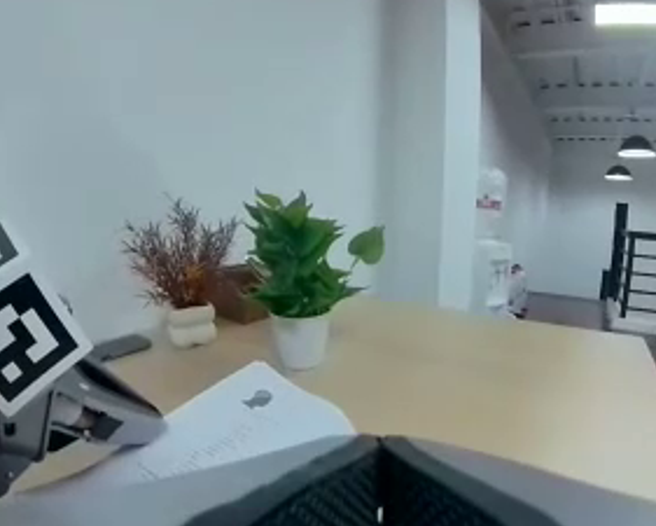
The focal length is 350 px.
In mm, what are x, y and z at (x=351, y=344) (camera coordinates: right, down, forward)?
(46, 167, 705)

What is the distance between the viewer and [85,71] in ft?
2.044

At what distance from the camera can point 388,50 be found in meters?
1.454

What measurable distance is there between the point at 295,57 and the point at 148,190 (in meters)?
0.644

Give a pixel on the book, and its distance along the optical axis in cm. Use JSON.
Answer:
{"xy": [218, 419], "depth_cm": 31.4}

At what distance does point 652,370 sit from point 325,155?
1141 millimetres

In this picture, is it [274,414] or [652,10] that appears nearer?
[274,414]

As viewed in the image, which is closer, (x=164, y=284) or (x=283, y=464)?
(x=283, y=464)

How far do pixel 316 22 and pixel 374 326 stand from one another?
3.432 ft

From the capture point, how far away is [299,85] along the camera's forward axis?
1.088m

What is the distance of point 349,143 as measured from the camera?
1322mm

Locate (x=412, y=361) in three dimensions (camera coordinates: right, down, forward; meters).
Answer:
(0.150, 0.180, 0.612)

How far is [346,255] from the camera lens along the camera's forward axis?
1425 mm

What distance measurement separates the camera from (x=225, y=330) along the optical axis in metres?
0.782

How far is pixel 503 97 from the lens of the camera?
3.002m

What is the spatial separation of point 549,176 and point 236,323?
5.262 meters

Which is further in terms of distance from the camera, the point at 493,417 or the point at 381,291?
the point at 381,291

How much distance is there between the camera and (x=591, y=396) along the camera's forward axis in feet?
1.408
